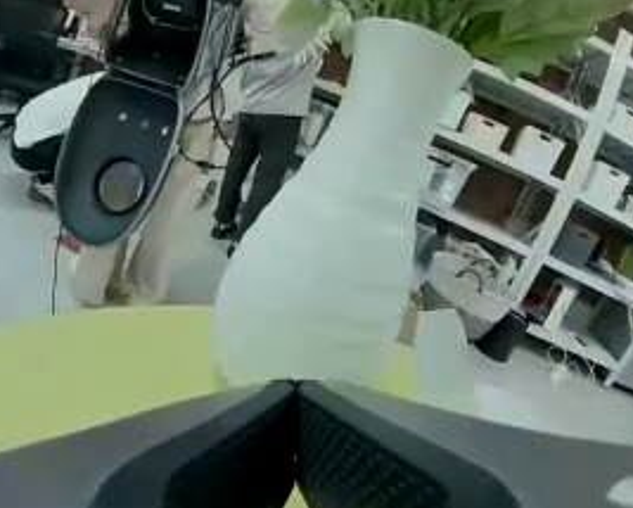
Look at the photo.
Tell me the distance between the camera and point (553, 198). No need to be exact. Answer in a sentence.
The distance between the lens and point (553, 198) is 2.3 metres.

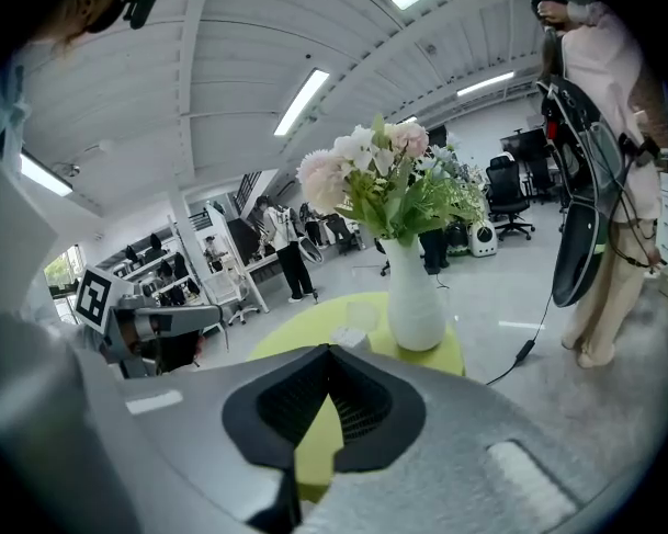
Tell me the distance between the camera and point (227, 298). No need to be exact. Answer in a sentence.
The distance between the lens and point (227, 298) is 2.2 metres.

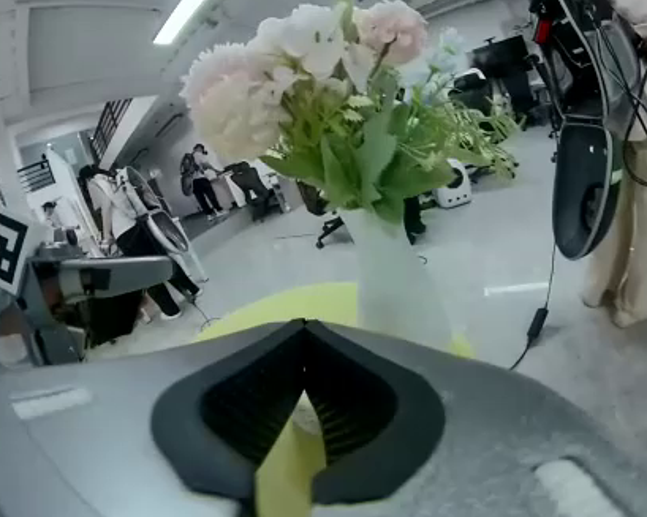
Tell me the distance between the camera and point (214, 32). No need to be exact. Answer in a sentence.
The distance between the lens and point (214, 32) is 1.9 metres.

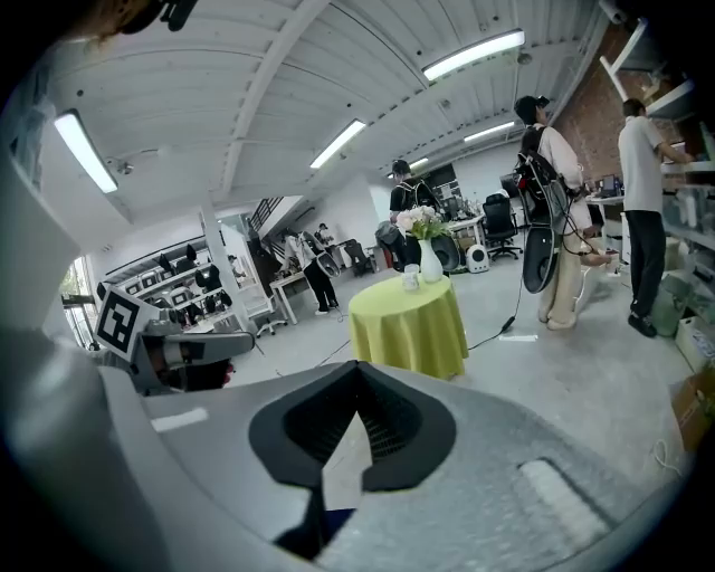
Tell me the distance between the camera and point (468, 295). No need to be exact. Answer in a sentence.
The distance between the lens and point (468, 295) is 1.7 metres.

